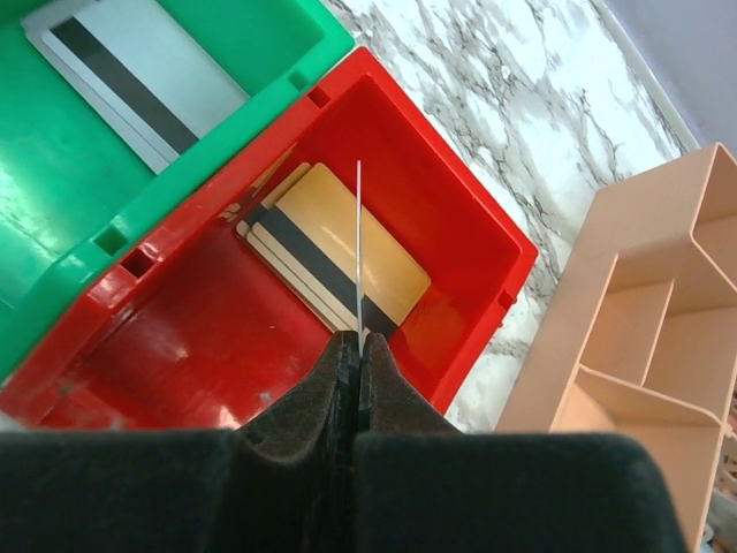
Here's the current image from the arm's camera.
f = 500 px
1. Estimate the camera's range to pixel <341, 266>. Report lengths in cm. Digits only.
25.1
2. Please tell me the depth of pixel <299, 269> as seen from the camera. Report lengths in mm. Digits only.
241
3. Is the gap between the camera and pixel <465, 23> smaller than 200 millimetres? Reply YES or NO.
NO
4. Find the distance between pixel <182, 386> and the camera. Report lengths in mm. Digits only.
216
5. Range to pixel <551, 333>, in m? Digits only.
0.310
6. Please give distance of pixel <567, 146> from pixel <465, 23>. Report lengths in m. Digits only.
0.116
